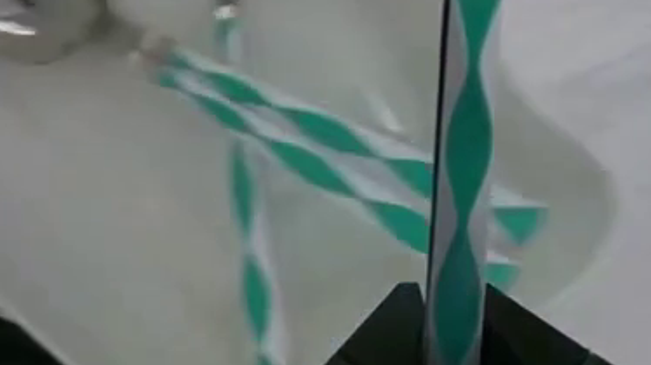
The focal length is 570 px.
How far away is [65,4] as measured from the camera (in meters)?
0.180

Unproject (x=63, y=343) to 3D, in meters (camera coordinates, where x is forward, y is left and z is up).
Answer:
(0.208, 0.092, -0.057)

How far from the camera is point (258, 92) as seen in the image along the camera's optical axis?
0.199 m

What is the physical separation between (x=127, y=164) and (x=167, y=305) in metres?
0.053

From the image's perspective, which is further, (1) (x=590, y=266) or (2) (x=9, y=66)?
(1) (x=590, y=266)

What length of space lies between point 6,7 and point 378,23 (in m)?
0.114

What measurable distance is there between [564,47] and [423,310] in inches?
6.57

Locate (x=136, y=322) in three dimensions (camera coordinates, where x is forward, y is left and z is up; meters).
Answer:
(0.211, 0.068, -0.051)

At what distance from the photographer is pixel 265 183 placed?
0.206 metres

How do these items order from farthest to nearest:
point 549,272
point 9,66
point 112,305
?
point 549,272
point 112,305
point 9,66

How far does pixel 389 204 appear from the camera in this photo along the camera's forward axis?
0.214m

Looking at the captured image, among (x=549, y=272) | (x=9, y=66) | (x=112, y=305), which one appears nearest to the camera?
(x=9, y=66)

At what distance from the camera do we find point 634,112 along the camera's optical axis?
0.741 feet

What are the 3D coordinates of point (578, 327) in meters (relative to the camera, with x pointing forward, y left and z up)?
(0.244, -0.116, -0.067)

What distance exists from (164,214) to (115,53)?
0.183 feet

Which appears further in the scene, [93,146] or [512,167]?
[512,167]

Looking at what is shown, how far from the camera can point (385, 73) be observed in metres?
0.205

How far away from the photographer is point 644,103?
22.6 centimetres

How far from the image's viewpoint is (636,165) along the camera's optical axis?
0.760 ft

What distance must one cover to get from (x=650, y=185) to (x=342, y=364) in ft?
0.714

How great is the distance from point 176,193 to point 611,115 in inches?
6.89

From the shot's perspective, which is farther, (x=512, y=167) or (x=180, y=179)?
(x=512, y=167)

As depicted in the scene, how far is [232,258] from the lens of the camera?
0.693 feet
